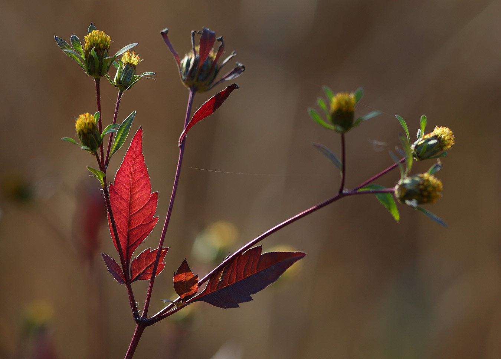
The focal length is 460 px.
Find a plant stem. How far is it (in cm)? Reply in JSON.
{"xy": [170, 203], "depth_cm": 10.5}
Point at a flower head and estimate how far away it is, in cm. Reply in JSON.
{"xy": [203, 61], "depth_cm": 12.2}
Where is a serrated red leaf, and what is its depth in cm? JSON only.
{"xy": [133, 200], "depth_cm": 11.6}
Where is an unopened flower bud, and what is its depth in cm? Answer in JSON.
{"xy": [97, 53], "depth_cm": 11.7}
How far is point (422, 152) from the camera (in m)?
0.122
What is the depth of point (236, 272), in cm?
11.1
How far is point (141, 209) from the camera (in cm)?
11.6
